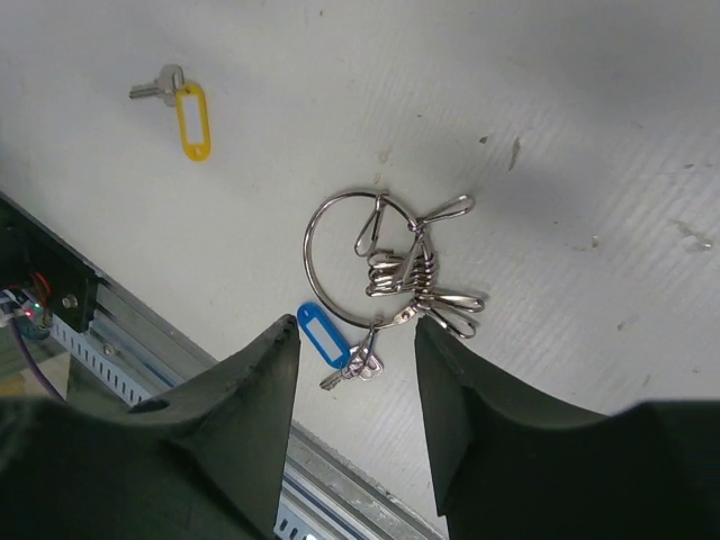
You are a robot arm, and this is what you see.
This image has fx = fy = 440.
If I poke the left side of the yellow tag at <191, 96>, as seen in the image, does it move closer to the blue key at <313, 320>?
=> Yes.
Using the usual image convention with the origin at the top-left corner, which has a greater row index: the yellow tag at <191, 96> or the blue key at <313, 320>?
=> The blue key.
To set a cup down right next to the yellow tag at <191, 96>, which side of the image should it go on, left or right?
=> Left.
